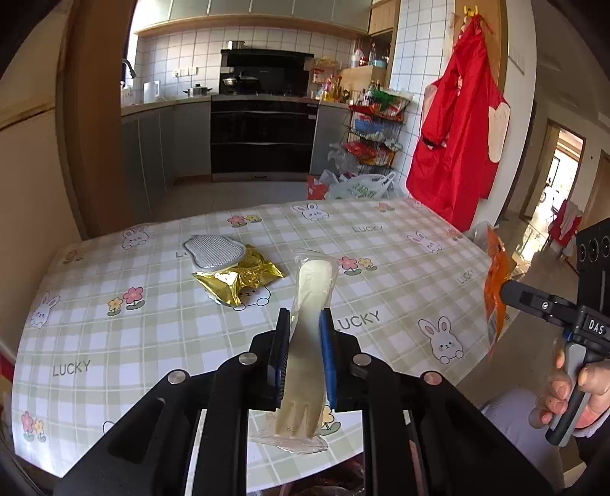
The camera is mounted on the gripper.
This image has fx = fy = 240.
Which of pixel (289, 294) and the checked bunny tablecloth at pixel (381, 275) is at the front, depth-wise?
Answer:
Pixel (289, 294).
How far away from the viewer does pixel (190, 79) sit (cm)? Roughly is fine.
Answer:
Approx. 169 centimetres.
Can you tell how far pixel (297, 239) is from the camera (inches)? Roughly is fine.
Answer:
Approx. 20 inches.
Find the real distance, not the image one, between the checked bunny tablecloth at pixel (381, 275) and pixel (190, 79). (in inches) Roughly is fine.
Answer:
Approx. 100 inches.
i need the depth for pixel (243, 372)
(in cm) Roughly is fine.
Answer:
Approx. 7 centimetres.
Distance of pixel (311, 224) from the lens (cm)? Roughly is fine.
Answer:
Approx. 56 centimetres.
